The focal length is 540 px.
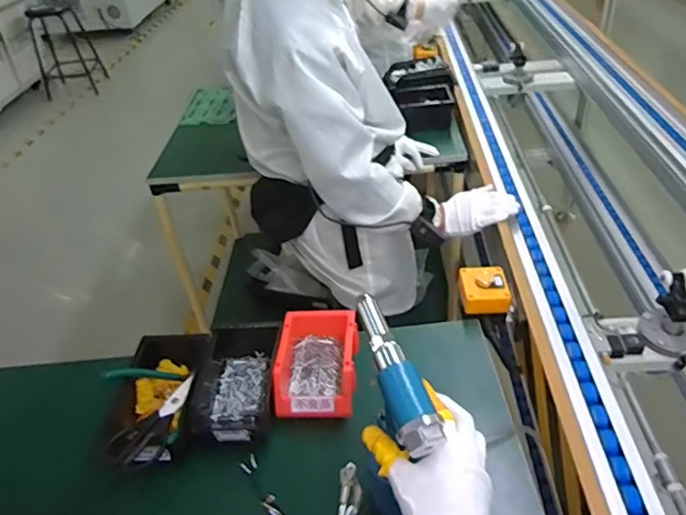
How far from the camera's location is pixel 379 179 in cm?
97.7

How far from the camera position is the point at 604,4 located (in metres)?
2.056

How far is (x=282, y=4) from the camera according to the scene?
0.870 m

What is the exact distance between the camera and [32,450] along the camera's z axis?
784 millimetres

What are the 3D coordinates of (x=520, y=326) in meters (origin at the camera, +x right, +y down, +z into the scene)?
(0.308, 0.120, 0.937)

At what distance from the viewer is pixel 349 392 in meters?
0.762

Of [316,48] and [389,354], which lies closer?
[389,354]

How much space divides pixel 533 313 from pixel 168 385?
603mm

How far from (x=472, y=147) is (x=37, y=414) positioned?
3.664 ft

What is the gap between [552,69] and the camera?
2247 mm

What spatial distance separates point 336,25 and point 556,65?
168.0 cm

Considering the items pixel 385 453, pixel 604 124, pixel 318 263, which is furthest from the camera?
pixel 604 124

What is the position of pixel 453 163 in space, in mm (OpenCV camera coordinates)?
(298, -251, 1453)

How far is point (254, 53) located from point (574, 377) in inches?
28.50

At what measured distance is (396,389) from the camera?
49.0 cm

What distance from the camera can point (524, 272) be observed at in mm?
994

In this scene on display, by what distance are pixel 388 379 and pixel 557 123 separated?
2287mm

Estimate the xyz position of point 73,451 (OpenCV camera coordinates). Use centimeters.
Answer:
(-37.7, 27.1, 76.8)

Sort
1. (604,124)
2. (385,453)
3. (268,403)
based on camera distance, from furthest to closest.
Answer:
(604,124) → (268,403) → (385,453)

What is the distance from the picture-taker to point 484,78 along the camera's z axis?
215.2 cm

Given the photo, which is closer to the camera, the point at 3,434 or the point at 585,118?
the point at 3,434

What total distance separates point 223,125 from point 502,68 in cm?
119.4

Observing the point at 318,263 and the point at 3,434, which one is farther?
the point at 318,263
